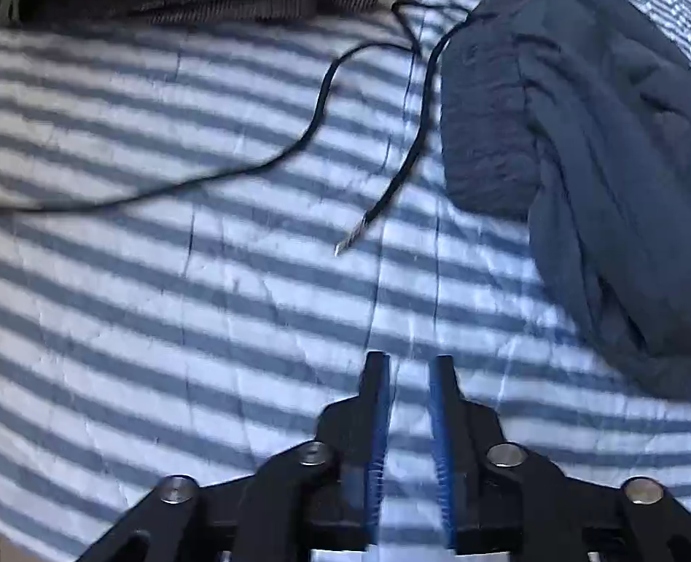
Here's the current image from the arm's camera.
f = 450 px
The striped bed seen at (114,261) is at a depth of 21 cm.
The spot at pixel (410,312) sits 22 cm from the camera.
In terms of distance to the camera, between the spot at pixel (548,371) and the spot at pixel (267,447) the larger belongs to the spot at pixel (548,371).
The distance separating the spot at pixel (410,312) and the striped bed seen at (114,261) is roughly 15 cm.
